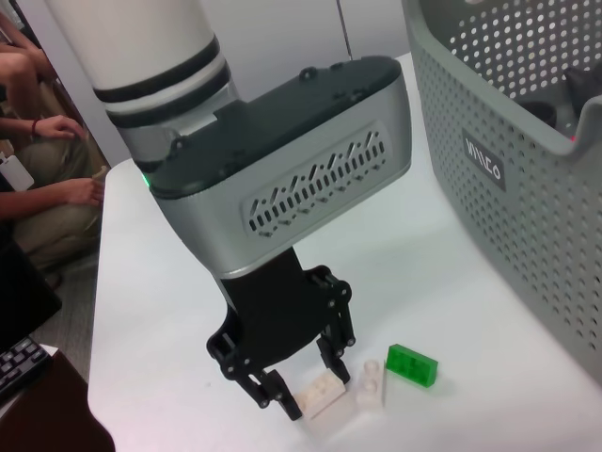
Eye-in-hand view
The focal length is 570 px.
Query: Do you have the green block in sight? (yes/no)
Result: Yes.
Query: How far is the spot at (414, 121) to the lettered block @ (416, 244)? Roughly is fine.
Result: No lettered block in this image.
Query: Farther one, the spot at (334, 34) or the spot at (94, 357)?
Result: The spot at (334, 34).
Query: Estimate, in the real 3D scene, the distance from the spot at (353, 255) to the white block @ (318, 393). Roughly is fine.
Result: 0.13 m.
